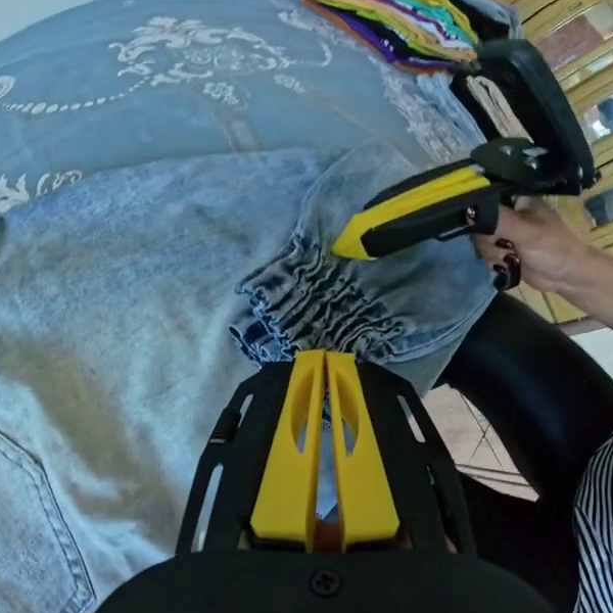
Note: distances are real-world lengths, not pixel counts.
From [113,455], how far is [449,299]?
364mm

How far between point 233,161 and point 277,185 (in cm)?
5.8

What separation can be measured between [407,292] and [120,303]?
0.275 m

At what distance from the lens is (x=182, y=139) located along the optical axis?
325 mm

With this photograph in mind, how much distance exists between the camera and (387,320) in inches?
10.52

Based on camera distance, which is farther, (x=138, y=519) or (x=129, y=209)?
(x=129, y=209)

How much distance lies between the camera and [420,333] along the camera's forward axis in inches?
11.31

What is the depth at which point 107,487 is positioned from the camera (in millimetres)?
154

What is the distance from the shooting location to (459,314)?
312 millimetres

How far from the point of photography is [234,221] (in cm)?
28.9

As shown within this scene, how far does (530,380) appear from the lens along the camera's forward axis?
1.127 ft

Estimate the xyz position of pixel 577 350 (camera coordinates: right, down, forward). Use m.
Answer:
(0.446, 0.047, 0.338)

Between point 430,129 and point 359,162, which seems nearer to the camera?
point 359,162

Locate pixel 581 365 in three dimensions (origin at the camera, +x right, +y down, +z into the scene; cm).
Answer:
(43.7, 6.8, 31.9)

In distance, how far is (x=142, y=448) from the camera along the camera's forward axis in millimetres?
181

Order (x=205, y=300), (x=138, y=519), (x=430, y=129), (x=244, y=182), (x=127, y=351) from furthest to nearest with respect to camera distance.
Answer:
1. (x=430, y=129)
2. (x=244, y=182)
3. (x=205, y=300)
4. (x=127, y=351)
5. (x=138, y=519)

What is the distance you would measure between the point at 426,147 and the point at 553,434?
1.934 feet

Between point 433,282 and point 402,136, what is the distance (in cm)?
38.1

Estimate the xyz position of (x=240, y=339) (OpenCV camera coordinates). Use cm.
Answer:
(-5.5, 2.6, 23.7)

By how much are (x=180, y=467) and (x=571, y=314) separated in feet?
8.476

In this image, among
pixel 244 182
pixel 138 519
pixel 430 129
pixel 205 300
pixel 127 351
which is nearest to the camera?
pixel 138 519

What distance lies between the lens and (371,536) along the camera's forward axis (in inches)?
2.00

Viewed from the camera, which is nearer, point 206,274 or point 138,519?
point 138,519
